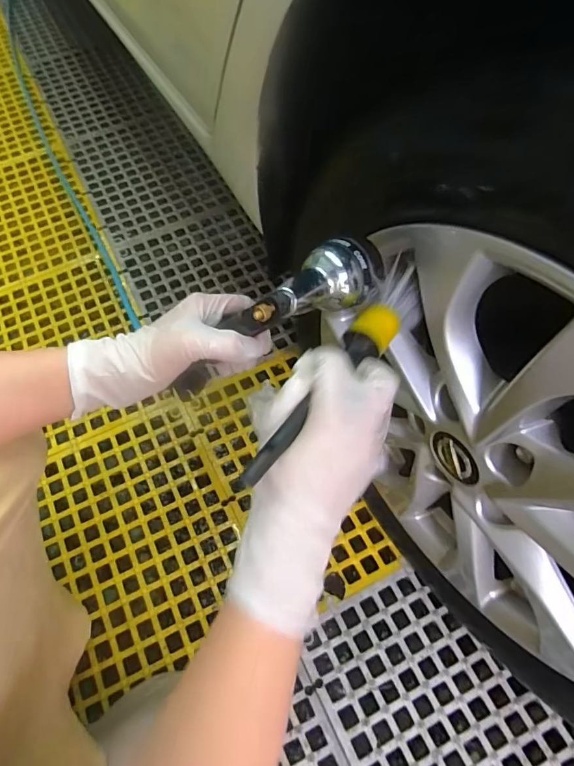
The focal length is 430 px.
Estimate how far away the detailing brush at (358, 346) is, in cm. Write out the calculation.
Edge pixels: (411, 261), (248, 487)
Physical span parallel to the image plane ≈ 20.5 cm
Apparent span = √((411 − 248)² + (487 − 261)²) = 279 px
Distance = focal length × physical span / apparent span = 430 × 20.5 / 279 = 31.6 cm
